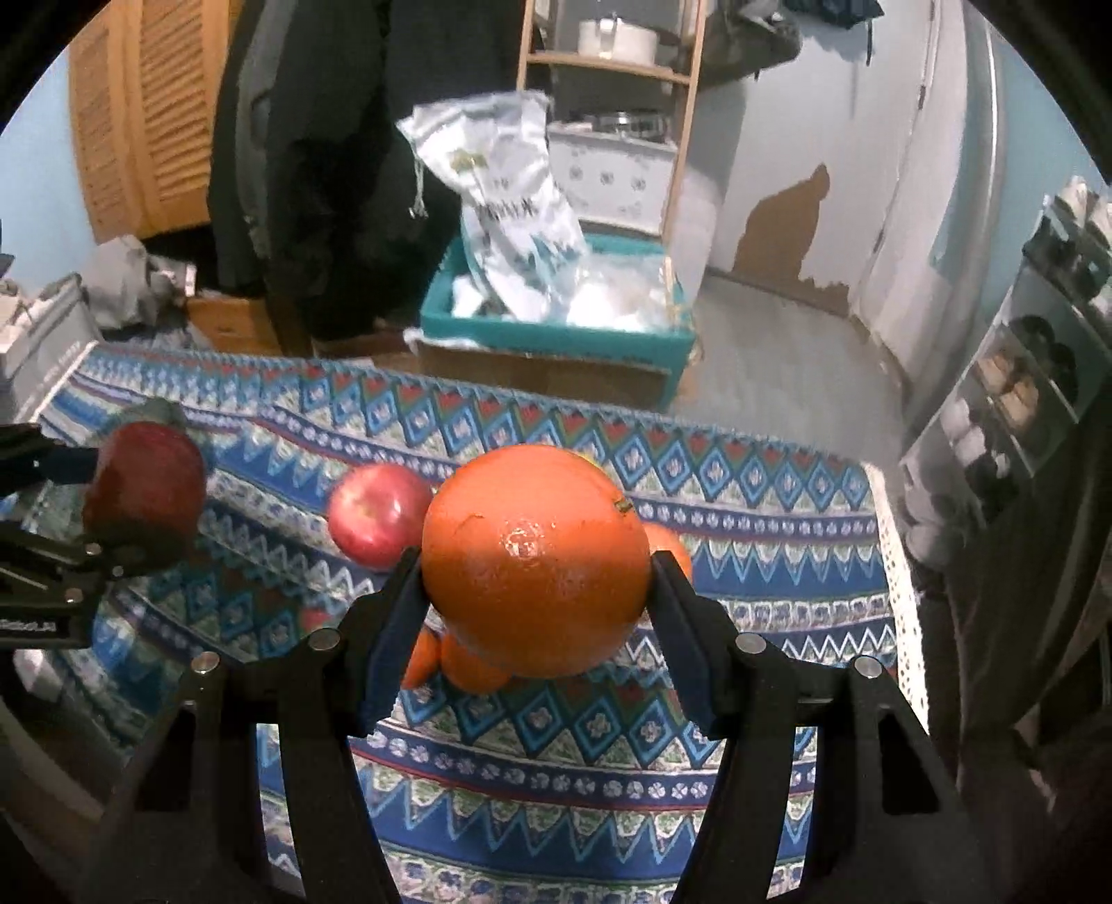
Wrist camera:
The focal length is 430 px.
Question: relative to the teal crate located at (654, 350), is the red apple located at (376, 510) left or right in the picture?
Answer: left

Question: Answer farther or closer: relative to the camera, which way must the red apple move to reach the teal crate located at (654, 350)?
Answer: farther

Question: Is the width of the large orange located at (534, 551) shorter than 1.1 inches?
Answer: no

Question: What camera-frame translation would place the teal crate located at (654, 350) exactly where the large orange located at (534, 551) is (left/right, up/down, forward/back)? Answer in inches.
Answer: left by 5.7 inches; down by 5.8 inches; back by 16.3 inches

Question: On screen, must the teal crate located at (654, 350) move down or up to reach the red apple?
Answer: down

